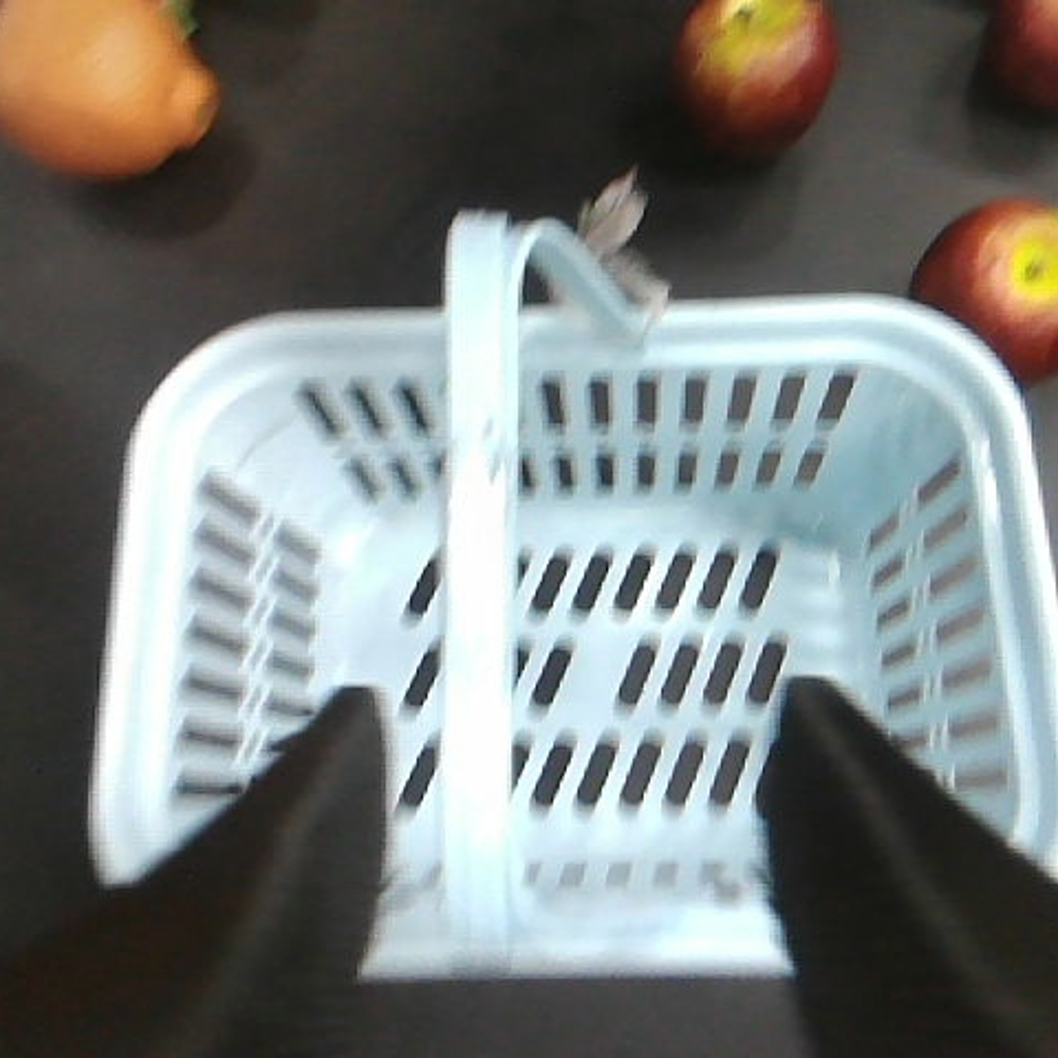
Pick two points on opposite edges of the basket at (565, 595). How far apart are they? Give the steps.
True span ≈ 27.7 cm
Endpoints: (113, 595), (1054, 595)
Span in pixels = 1054 - 113 = 941 px
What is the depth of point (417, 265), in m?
0.54
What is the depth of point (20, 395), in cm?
52.3
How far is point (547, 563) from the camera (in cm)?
47.6
